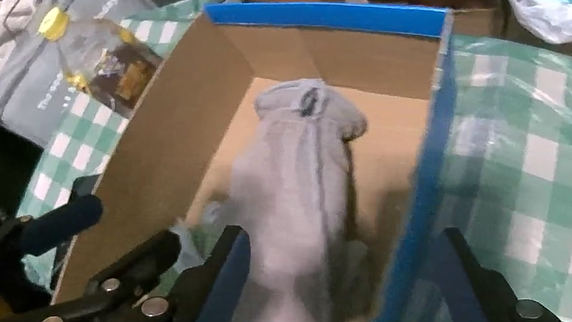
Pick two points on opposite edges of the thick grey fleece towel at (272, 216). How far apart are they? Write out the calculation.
Real span ≈ 8.7 cm
Edges: (224, 215), (346, 220)
Span in the image = √((346 − 224)² + (220 − 215)²) = 122 px
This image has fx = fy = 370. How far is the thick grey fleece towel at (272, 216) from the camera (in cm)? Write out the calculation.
Depth = focal length × real span ÷ span in the image = 370 × 8.7 ÷ 122 = 26.4 cm
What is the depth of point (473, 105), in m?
0.310
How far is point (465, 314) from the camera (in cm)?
8.3
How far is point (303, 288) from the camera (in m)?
0.218
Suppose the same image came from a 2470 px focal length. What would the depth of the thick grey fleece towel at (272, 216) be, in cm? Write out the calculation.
Depth = focal length × real span ÷ span in the image = 2470 × 8.7 ÷ 122 = 176.1 cm
